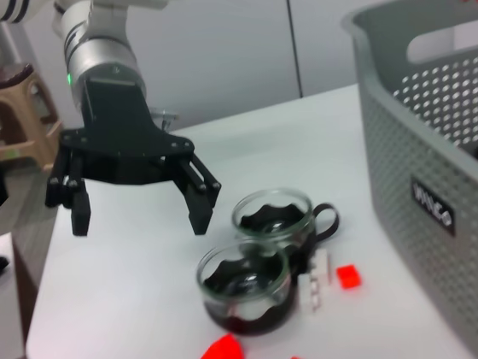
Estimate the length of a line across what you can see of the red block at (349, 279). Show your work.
True span ≈ 1.7 cm
Edges: (345, 266), (352, 287)
Span in pixels = √((352 − 345)² + (287 − 266)²) = 22 px
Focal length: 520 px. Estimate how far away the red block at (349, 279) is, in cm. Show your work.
Depth = focal length × true span ÷ span in pixels = 520 × 1.7 ÷ 22 = 40.2 cm
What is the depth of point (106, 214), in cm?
62.2
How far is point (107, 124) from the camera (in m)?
0.377
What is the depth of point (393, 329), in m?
0.384
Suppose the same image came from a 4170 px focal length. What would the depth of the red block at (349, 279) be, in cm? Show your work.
Depth = focal length × true span ÷ span in pixels = 4170 × 1.7 ÷ 22 = 322.2 cm
